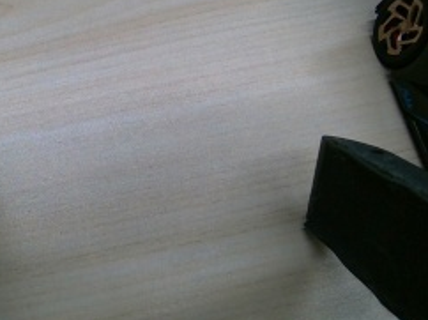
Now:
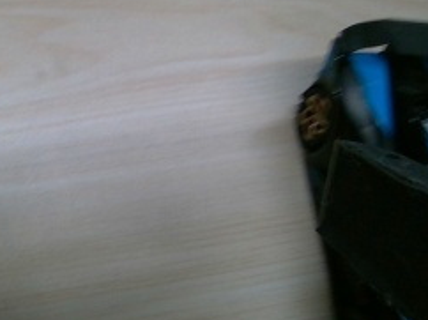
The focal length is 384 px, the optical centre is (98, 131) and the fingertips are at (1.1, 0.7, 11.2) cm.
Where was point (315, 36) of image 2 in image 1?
out of view
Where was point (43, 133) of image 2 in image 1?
[70, 71]
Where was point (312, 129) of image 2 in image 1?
[398, 42]
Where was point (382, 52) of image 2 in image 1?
out of view
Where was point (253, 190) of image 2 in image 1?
[331, 119]
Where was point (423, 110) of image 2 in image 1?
out of view
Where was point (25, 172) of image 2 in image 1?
[55, 114]
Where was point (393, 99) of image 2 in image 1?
out of view
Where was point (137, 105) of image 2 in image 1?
[178, 33]
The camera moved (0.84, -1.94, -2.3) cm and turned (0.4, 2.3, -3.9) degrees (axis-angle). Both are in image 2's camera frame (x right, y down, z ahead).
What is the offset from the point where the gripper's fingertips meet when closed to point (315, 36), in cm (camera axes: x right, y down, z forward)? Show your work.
Same point in image 1: out of view, so can't triangulate
Estimated depth ≈ 17.3 cm
Right of the camera = (x - centre x) × depth / focal length = (315 - 98) × 17.3 / 384 = 9.8 cm
Down from the camera = (y - centre y) × depth / focal length = (36 - 131) × 17.3 / 384 = -4.3 cm
Offset = (right, down, depth) - fingertips = (9.8, -4.3, 17.3) - (1.1, 0.7, 11.2) = (8.7, -5.0, 6.1) cm
Would closing now pinch that exact spot? no
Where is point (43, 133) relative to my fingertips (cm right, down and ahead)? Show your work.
Same point in image 1: (70, 71)
Lens distortion: small
With the camera's turn undone = (70, 71) rotated by (-0.4, -2.3, 3.9) degrees = (59, 71)
Disparity in y = 71 - 133 = -62 px
Pixels from centre = 71 - 131 = -60 px
Depth = (focal length × move down - pixels from centre × move ahead) / disparity = (384 × (-1.94) - (-60) × (-2.3)) / (-62) = (-744.96 - 138) / (-62) = -882.96 / (-62) = 14.2 cm
Right of the camera = (x - centre x) × depth / focal length = (43 - 98) × 14.2 / 384 = -2.0 cm
Down from the camera = (y - centre y) × depth / focal length = (133 - 131) × 14.2 / 384 = 0.1 cm
Offset = (right, down, depth) - fingertips = (-2.0, 0.1, 14.2) - (1.1, 0.7, 11.2) = (-3.1, -0.6, 3.0) cm
Would closing now pinch that exact spot? no
